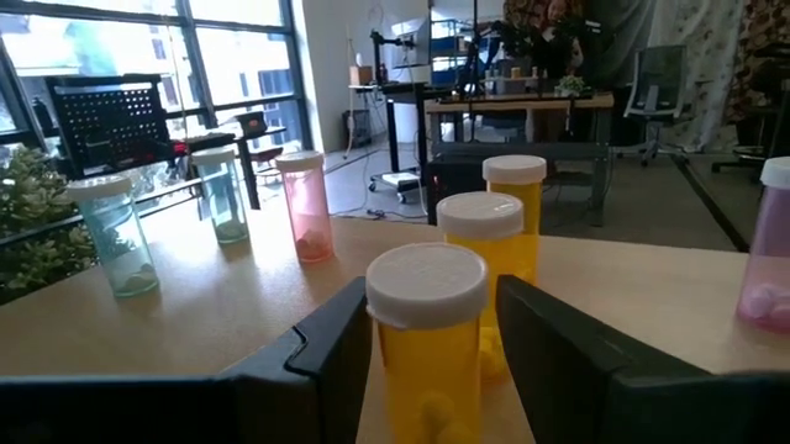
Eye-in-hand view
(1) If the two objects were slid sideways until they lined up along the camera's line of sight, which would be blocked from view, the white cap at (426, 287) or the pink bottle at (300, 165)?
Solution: the pink bottle
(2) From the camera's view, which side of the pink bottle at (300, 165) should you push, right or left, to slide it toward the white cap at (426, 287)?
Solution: left
